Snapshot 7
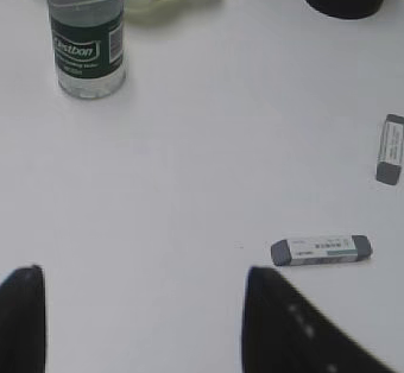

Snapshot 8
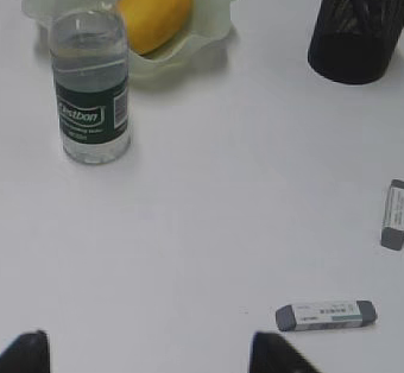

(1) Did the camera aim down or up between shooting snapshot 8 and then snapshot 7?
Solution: down
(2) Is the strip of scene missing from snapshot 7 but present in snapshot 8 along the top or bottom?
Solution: top
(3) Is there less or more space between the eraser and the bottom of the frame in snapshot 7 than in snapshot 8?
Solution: more
